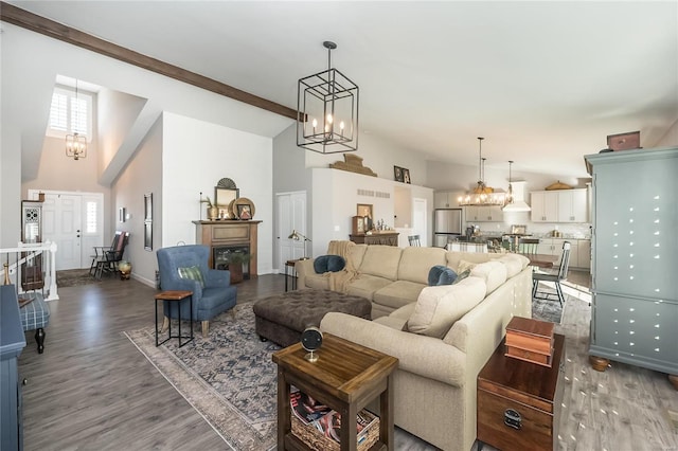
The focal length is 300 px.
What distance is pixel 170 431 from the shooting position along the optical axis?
1968 millimetres

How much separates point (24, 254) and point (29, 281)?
1.95 feet

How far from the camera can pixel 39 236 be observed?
22.6ft

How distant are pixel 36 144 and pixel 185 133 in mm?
2950

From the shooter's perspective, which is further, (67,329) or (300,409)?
(67,329)

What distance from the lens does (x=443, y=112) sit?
516 centimetres

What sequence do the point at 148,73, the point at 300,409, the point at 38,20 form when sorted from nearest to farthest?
the point at 300,409 → the point at 38,20 → the point at 148,73

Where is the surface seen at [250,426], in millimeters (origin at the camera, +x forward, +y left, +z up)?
(2006, 587, -1332)

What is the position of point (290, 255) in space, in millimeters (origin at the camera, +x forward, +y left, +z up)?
(7340, 1170, -733)

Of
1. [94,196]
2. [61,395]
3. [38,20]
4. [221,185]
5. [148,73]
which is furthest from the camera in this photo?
[94,196]

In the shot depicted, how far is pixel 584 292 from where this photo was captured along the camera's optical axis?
559 cm

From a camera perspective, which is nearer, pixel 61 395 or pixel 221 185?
pixel 61 395

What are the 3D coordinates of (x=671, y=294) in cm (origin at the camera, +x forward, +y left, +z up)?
(250, -275, -57)

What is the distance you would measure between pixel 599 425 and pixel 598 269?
1381 mm

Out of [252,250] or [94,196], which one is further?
[94,196]

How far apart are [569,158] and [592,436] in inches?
264

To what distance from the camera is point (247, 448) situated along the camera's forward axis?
1817mm

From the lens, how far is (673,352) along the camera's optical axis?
2.49 metres

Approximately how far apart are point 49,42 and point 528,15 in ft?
18.5

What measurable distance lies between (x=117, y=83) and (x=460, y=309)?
6.02 m

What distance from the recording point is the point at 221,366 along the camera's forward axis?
9.20ft

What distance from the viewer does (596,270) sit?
280 cm

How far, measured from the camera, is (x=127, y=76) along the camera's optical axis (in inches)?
192
